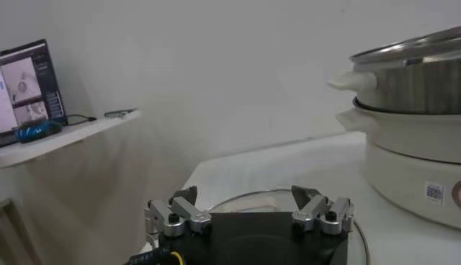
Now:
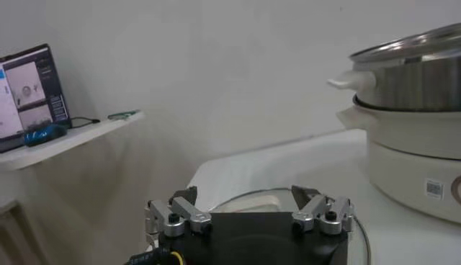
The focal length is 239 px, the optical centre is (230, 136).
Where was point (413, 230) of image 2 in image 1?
[412, 234]
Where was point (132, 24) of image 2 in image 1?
[131, 21]
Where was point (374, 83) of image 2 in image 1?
[375, 84]
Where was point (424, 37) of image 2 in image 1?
[425, 40]
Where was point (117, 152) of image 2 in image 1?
[114, 150]
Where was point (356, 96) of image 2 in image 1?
[356, 97]
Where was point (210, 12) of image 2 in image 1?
[210, 11]
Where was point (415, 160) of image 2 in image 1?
[415, 164]
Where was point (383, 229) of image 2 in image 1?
[382, 232]
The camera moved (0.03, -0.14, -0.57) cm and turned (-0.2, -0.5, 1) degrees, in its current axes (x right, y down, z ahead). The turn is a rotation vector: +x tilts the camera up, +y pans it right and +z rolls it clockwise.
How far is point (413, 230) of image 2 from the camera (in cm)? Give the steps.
In image 1: (412, 234)
Lens distortion: small
Without the rotation = (412, 234) rotated by (0.2, 0.5, -1) degrees = (417, 230)
Parallax in x = 417 - 413 = 4 px, too small to triangulate
Depth ≈ 29.0 cm
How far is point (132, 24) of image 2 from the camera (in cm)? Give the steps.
In image 1: (131, 21)
Lens distortion: small
Without the rotation = (131, 21) rotated by (0.2, 0.5, -1) degrees = (131, 22)
Parallax in y = 22 - 24 = -2 px, too small to triangulate
Depth ≈ 69.9 cm
